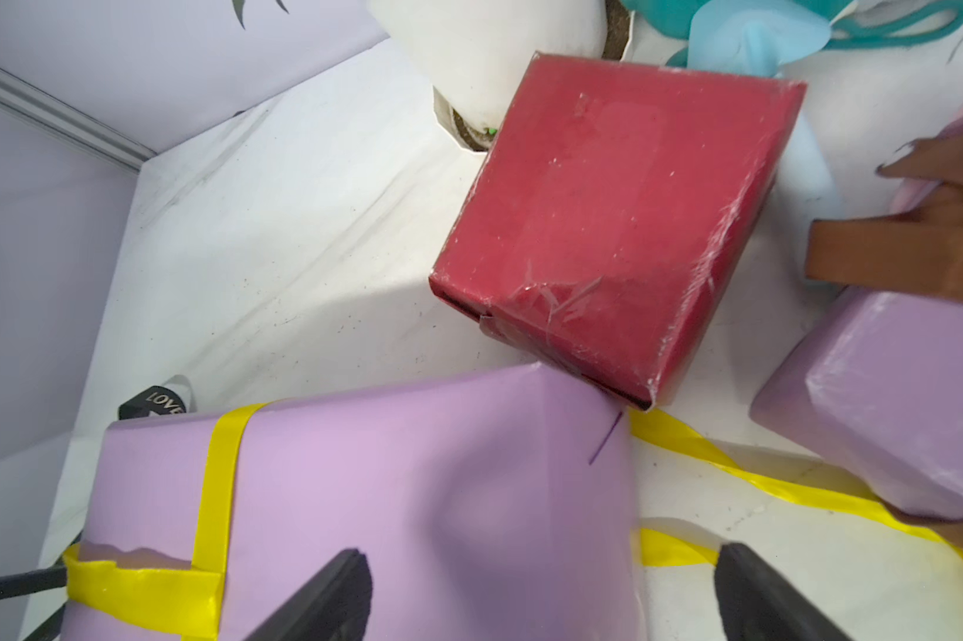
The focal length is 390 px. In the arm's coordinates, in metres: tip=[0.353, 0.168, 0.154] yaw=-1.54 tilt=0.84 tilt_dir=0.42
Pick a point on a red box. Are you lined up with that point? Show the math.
Red box: pixel (593, 247)
Going straight down, the gripper lands at: (554, 560)
Gap right in the picture ~ 0.001 m
Gap up in the picture ~ 0.111 m
Picture right, in the arm's axes = (cos(yaw), sin(yaw)) = (cos(-1.54), sin(-1.54)) = (0.031, -1.000)
Picture up, in the arm's axes = (-sin(yaw), cos(yaw)) = (1.000, 0.031)
Move = gap right * picture right + gap up * picture up = 0.001 * (0.031, -1.000) + 0.111 * (1.000, 0.031) = (0.111, 0.002) m
Target = tip + move = (0.353, 0.168) + (0.111, 0.002) = (0.464, 0.170) m
Length of the move = sqrt(0.111**2 + 0.002**2) = 0.111 m
Lined up (within 0.02 m)? 0.111 >= 0.02, so no
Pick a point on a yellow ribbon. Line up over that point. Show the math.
Yellow ribbon: pixel (656, 428)
Going straight down, the gripper lands at: (554, 560)
Gap right in the picture ~ 0.013 m
Gap up in the picture ~ 0.044 m
Picture right, in the arm's axes = (cos(yaw), sin(yaw)) = (cos(-1.54), sin(-1.54)) = (0.031, -1.000)
Picture up, in the arm's axes = (-sin(yaw), cos(yaw)) = (1.000, 0.031)
Move = gap right * picture right + gap up * picture up = 0.013 * (0.031, -1.000) + 0.044 * (1.000, 0.031) = (0.044, -0.012) m
Target = tip + move = (0.353, 0.168) + (0.044, -0.012) = (0.397, 0.156) m
Length of the move = sqrt(0.044**2 + (-0.012)**2) = 0.046 m
Lined up before moving (within 0.02 m)? 0.046 >= 0.02, so no
